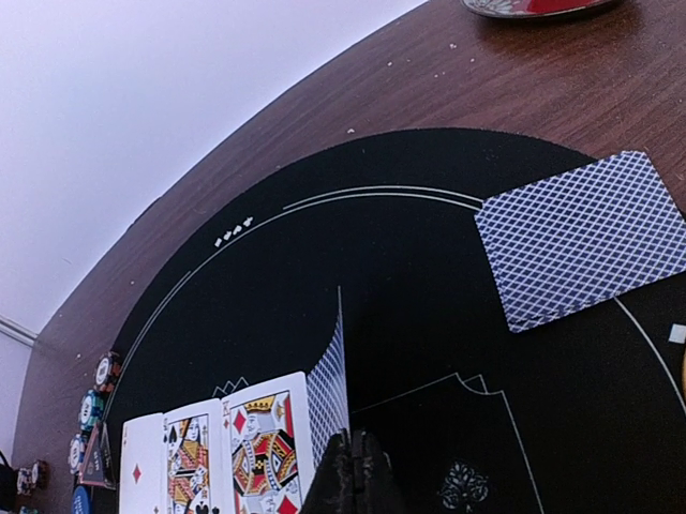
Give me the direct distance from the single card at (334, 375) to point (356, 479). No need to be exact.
about 3 in
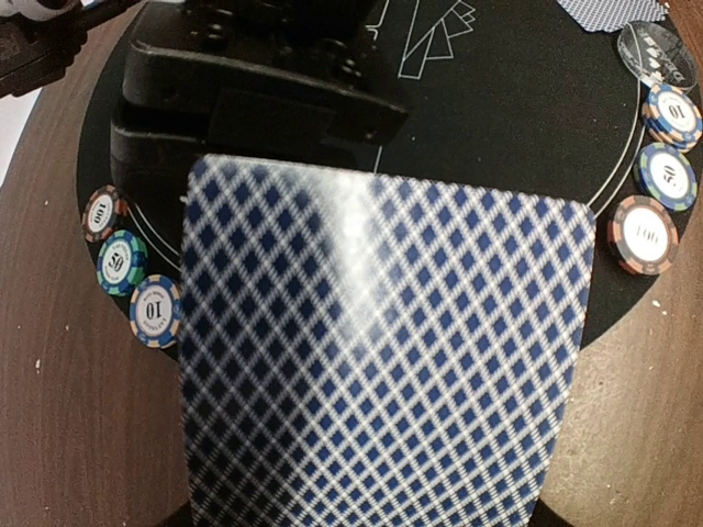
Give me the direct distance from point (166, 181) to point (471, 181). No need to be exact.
about 5 in
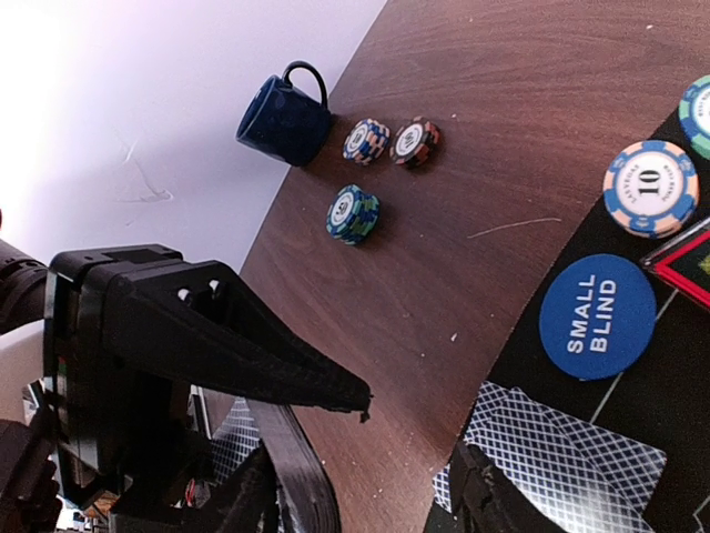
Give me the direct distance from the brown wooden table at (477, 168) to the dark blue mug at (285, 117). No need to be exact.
about 10 in
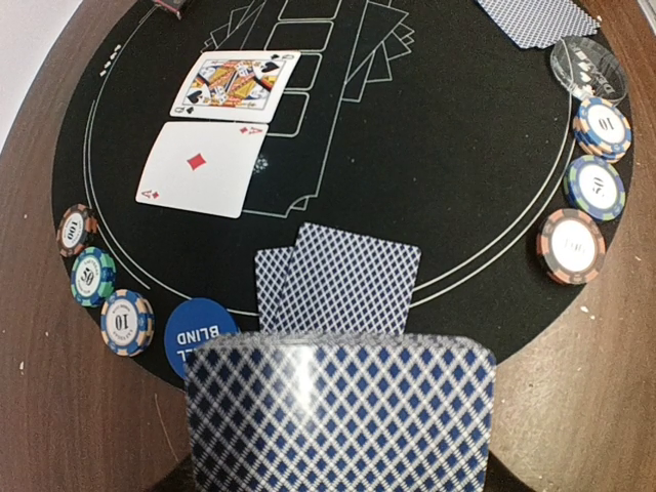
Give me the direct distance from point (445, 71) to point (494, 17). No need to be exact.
about 3 in
